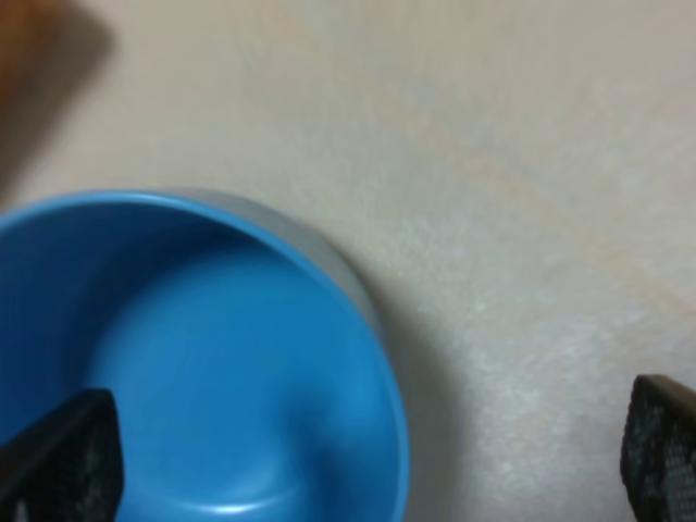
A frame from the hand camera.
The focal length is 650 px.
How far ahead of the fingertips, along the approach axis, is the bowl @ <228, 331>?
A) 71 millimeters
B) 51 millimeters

A) 71 millimeters

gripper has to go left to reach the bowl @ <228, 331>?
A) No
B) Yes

B) Yes

